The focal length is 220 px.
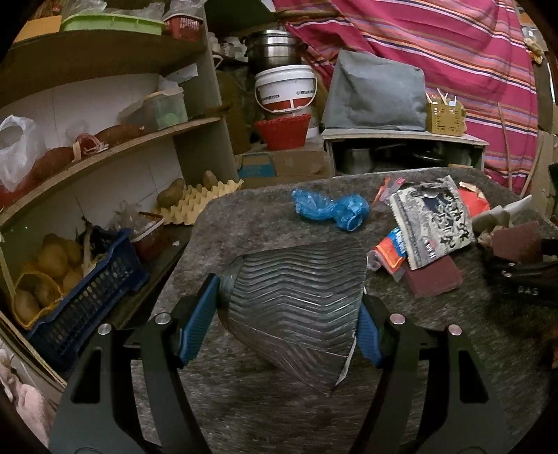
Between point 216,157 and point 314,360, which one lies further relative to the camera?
point 216,157

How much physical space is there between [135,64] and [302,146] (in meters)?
0.725

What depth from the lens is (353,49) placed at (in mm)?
807

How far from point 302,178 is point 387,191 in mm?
495

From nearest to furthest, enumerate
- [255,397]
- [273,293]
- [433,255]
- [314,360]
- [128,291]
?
1. [314,360]
2. [273,293]
3. [255,397]
4. [433,255]
5. [128,291]

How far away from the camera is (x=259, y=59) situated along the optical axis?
829 millimetres

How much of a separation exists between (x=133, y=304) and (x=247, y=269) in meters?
0.409

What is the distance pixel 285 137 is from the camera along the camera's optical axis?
79.4 centimetres

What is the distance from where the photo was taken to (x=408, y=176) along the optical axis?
1.424 feet

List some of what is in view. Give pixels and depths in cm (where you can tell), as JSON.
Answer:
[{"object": "egg tray", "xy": [195, 203], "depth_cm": 69.9}, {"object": "orange-blue sachet", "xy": [392, 250], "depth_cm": 20.9}, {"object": "felt-covered table", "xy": [244, 412]}, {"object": "black-and-white snack bag", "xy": [432, 224], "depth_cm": 20.6}, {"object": "grey ribbed wrapper", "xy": [296, 300], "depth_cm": 9.7}, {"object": "white bucket", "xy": [286, 87], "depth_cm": 86.1}]

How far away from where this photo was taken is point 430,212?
0.691 ft

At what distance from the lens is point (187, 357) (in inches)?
2.44

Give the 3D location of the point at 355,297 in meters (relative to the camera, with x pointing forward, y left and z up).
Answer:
(0.092, -0.035, -0.034)

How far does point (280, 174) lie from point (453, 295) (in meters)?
0.708

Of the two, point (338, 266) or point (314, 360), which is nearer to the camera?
point (314, 360)

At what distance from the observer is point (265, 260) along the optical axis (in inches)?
4.77

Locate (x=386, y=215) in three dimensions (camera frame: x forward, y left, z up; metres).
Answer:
(0.324, -0.177, 0.011)

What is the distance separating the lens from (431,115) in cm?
65.1
